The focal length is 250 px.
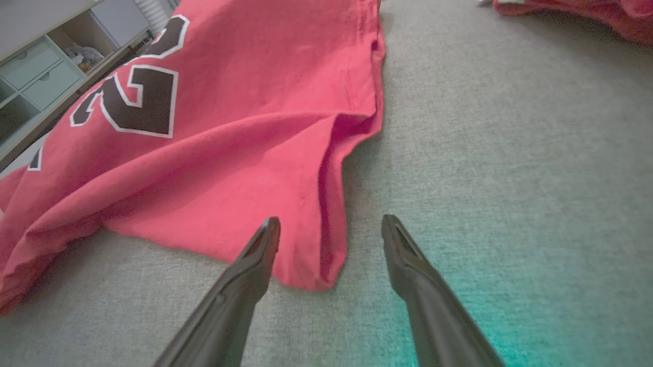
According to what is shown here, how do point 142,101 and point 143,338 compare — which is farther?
point 142,101

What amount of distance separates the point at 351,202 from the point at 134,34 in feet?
10.068

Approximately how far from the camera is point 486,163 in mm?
110

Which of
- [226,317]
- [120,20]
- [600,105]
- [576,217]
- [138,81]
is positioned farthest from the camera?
[120,20]

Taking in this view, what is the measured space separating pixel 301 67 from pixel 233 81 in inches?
1.99

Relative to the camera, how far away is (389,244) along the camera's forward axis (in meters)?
0.091

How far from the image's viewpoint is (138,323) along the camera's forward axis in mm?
121

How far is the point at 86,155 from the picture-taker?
0.492 feet

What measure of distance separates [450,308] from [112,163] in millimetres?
202

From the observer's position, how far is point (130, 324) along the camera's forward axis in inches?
4.78

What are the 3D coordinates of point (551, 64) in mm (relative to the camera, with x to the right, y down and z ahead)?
(124, -77, 132)

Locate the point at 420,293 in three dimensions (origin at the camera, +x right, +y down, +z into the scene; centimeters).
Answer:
(2.7, 2.6, 7.1)

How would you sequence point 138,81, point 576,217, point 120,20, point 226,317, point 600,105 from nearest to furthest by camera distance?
point 226,317
point 576,217
point 600,105
point 138,81
point 120,20

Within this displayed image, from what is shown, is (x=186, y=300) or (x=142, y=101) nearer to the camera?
(x=186, y=300)

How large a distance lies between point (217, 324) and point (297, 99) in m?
0.152

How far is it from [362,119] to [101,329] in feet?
0.581

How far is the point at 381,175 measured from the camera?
0.401 ft

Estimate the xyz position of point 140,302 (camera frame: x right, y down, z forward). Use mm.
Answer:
(-96, 51, 127)

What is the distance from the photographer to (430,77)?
0.153m

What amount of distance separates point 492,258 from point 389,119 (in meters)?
0.088

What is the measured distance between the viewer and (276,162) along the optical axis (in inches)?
5.69

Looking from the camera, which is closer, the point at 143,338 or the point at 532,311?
the point at 532,311

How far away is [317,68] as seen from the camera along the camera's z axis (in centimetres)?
18.4
